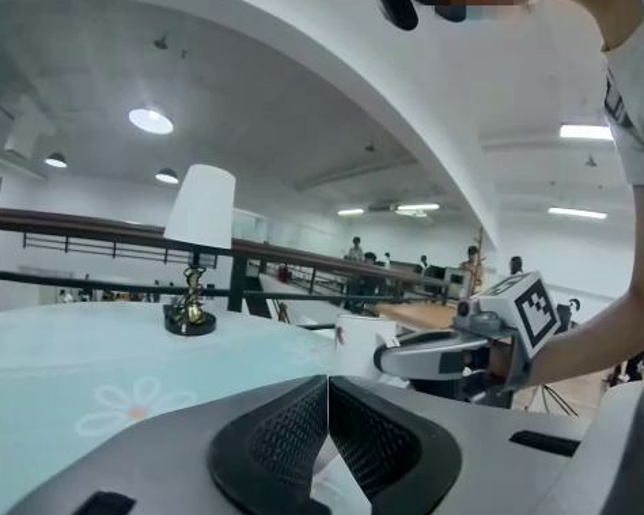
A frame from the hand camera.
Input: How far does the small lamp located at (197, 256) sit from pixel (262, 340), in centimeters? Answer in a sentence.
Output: The distance from pixel (262, 340) to the small lamp located at (197, 256) is 25.4 cm.
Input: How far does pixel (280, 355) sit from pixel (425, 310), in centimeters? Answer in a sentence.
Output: The distance from pixel (425, 310) to pixel (280, 355) is 123.9 cm.
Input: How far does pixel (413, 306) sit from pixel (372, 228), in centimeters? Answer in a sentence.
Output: The distance from pixel (372, 228) to pixel (413, 306) is 476.5 cm.
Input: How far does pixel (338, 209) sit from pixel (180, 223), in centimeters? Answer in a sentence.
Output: The distance from pixel (180, 223) to pixel (338, 209) is 591.8 cm.
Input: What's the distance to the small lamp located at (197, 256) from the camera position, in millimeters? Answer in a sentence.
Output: In this image, the depth of the small lamp located at (197, 256) is roughly 440 mm.
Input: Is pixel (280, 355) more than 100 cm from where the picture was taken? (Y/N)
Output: N
